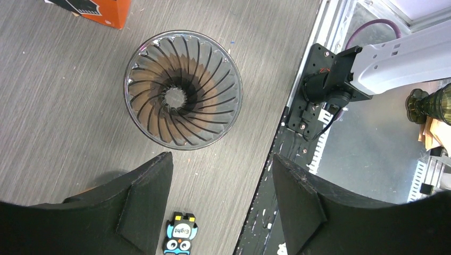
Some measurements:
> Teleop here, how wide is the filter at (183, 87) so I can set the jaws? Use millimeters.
approx. 108mm
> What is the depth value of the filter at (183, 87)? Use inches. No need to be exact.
approx. 11in
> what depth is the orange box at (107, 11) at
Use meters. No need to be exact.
approx. 0.32m
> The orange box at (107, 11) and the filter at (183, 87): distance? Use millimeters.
approx. 166mm
